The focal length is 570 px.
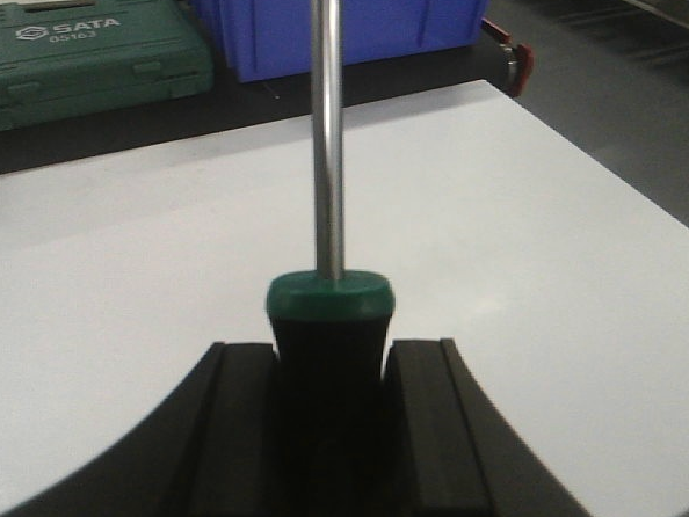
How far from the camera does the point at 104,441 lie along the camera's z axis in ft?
1.60

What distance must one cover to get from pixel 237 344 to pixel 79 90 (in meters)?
0.76

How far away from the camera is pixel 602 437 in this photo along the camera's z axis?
0.51m

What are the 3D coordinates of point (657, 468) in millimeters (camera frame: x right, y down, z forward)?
(257, 173, 490)

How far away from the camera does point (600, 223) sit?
0.73 m

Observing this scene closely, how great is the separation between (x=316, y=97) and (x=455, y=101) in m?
0.87

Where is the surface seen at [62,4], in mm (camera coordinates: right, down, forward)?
(-505, -456, 1008)

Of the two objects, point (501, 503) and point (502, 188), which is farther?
point (502, 188)

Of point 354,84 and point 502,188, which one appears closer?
point 502,188

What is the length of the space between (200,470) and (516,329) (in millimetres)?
557

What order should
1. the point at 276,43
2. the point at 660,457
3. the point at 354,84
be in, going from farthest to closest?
1. the point at 354,84
2. the point at 276,43
3. the point at 660,457

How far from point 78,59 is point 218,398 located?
783 millimetres

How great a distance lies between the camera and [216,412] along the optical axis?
8.5 cm

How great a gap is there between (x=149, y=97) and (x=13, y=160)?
193 mm

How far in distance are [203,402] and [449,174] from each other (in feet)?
2.41

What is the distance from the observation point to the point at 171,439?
0.08 meters

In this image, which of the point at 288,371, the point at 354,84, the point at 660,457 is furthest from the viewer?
the point at 354,84

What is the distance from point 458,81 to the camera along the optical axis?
3.197 feet

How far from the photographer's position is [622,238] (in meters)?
0.71

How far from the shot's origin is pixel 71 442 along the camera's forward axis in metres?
0.48

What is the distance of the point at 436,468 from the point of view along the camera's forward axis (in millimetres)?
72

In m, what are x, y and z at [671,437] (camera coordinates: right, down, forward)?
(0.281, 0.154, 0.511)

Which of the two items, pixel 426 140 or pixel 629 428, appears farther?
pixel 426 140
